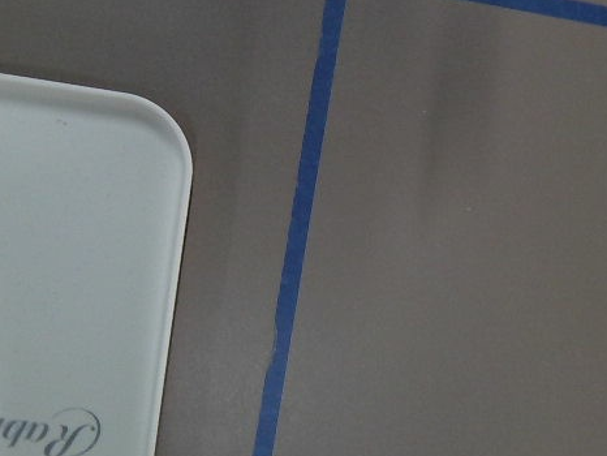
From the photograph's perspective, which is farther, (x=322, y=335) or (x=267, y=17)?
(x=322, y=335)

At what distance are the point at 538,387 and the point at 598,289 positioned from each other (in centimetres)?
6.1

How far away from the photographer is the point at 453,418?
0.323 m

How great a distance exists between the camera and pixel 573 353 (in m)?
0.324

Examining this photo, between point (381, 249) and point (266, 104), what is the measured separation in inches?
3.68

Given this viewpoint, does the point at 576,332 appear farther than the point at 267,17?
Yes

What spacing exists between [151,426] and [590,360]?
0.772 feet

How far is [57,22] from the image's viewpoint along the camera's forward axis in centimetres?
28.5

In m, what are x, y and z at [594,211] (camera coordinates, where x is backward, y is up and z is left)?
(-0.316, 0.009, -0.153)

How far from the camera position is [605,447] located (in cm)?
33.2

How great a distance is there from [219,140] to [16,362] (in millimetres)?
150

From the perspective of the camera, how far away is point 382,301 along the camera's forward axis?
0.313 meters

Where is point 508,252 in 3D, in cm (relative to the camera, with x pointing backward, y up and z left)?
(-31.5, -1.3, -10.7)

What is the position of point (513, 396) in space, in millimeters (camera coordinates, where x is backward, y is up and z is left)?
(-325, -91, -113)

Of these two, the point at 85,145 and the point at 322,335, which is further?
the point at 322,335

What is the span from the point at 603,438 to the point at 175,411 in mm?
233

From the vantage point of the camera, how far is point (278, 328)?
1.018ft

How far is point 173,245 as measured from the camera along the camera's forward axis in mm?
299

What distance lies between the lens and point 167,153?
0.294 m

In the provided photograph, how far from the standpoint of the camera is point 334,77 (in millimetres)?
298

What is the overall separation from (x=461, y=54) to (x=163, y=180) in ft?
0.531
